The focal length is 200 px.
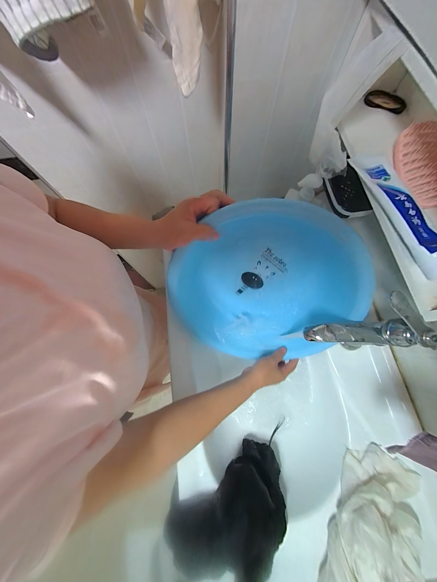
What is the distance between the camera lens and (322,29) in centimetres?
25.5

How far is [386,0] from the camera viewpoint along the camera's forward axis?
23.0 cm

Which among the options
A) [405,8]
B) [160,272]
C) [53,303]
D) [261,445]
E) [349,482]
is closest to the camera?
[53,303]

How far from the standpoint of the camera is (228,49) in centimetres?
30.0

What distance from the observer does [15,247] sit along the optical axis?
7.12 inches

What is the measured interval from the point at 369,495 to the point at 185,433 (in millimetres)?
353

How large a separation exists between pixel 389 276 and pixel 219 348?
0.399 metres

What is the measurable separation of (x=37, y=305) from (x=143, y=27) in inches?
15.70

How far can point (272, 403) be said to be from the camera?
0.523 meters

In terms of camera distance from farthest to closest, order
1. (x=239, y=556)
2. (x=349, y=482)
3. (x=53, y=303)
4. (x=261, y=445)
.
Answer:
(x=261, y=445) > (x=349, y=482) > (x=239, y=556) > (x=53, y=303)

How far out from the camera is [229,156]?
0.466 metres

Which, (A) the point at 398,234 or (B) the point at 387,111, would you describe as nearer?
(A) the point at 398,234

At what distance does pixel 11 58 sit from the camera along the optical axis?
0.305 m

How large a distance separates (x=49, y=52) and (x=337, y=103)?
427 mm

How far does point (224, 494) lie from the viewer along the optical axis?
0.380 meters

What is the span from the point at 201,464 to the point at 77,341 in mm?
387

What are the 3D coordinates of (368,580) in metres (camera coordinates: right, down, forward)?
(0.220, 0.426, 0.293)

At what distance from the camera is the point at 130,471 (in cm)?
24.6

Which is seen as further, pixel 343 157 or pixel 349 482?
pixel 349 482

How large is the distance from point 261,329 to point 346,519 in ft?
1.147

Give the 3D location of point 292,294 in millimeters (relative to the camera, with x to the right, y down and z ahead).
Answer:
(171, 8, 457)

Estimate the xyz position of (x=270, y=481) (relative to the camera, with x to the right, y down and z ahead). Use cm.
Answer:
(10.2, 37.5, 39.3)

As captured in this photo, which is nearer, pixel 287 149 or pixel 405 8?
pixel 405 8
